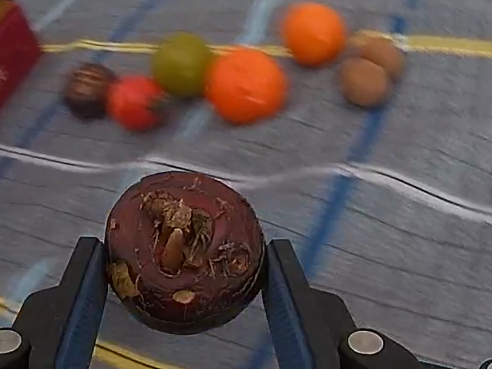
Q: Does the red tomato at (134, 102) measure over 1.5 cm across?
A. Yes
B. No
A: A
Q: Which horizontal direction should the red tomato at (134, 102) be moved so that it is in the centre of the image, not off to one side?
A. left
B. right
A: B
